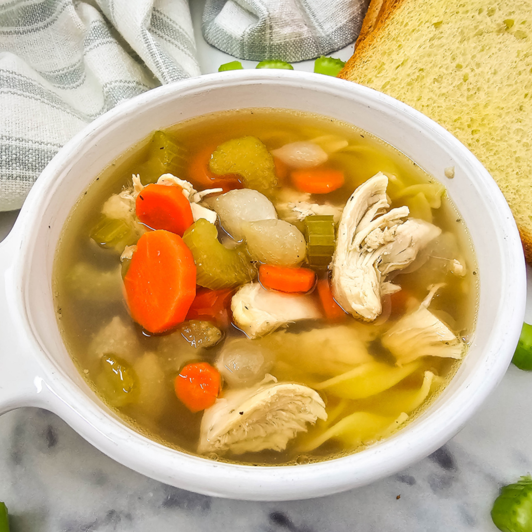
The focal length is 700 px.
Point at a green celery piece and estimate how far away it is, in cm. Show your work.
Pixel: (217, 258)
Edge pixels: (188, 228), (242, 284)
Size in pixels = √((242 − 188)² + (284 − 228)²) = 78 px
Real size ≈ 2.0 cm
Distance = focal length × real size ÷ size in pixels = 700 × 2.0 ÷ 78 = 17.9 cm
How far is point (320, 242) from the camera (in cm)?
19.5
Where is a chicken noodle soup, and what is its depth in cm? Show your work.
Pixel: (265, 287)
Edge pixels: (54, 278), (475, 297)
Size in pixels = √((475 − 54)² + (297 − 278)²) = 421 px
Real size ≈ 11.5 cm
Distance = focal length × real size ÷ size in pixels = 700 × 11.5 ÷ 421 = 19.1 cm
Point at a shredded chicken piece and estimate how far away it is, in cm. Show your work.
Pixel: (373, 247)
Edge pixels: (354, 315), (387, 178)
Size in pixels = √((387 − 354)² + (315 − 178)²) = 141 px
Real size ≈ 3.9 cm
Distance = focal length × real size ÷ size in pixels = 700 × 3.9 ÷ 141 = 19.4 cm
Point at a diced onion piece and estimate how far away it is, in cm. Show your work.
Pixel: (274, 242)
Edge pixels: (241, 230), (304, 252)
Size in pixels = √((304 − 241)² + (252 − 230)²) = 67 px
Real size ≈ 1.8 cm
Distance = focal length × real size ÷ size in pixels = 700 × 1.8 ÷ 67 = 18.8 cm
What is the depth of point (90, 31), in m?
0.243
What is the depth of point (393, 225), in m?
0.199
